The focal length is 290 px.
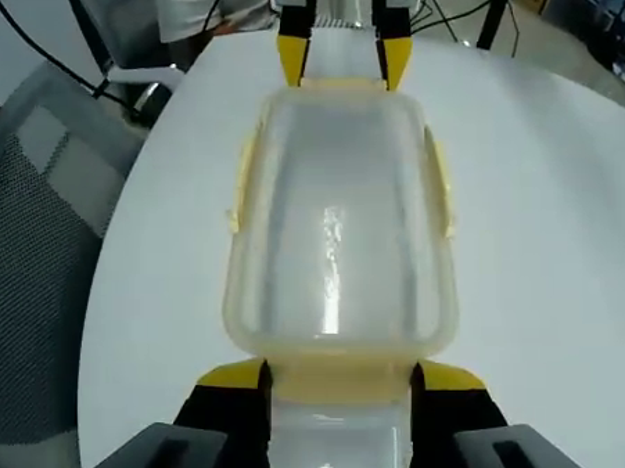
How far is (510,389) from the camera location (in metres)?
0.163

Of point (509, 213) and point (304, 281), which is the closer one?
point (304, 281)

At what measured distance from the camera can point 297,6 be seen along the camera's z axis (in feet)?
0.498

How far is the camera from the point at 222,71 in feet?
1.138

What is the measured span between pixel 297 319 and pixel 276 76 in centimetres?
29.9

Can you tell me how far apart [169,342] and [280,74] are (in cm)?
32.2

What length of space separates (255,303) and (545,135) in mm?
388

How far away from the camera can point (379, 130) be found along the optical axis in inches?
8.12

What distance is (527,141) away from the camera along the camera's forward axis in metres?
0.268

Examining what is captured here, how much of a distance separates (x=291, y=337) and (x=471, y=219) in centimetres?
18.0

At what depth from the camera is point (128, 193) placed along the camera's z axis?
264mm

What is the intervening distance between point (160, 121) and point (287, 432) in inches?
13.92

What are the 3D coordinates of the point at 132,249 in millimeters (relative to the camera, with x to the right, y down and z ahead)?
(-167, 14, 234)

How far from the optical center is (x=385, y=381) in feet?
0.361

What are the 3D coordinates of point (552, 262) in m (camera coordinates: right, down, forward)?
(0.220, 0.027, 0.203)

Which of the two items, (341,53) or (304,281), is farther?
(341,53)

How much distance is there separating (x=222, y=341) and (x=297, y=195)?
117 millimetres

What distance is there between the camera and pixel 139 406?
0.174 metres

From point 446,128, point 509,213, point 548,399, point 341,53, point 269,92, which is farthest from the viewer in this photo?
point 341,53

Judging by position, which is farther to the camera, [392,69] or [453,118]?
[453,118]

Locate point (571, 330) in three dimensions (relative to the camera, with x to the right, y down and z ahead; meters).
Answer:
(0.228, 0.087, 0.174)

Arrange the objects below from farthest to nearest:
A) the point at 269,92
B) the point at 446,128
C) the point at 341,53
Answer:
the point at 341,53, the point at 269,92, the point at 446,128

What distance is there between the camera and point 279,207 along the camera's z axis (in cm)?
18.8
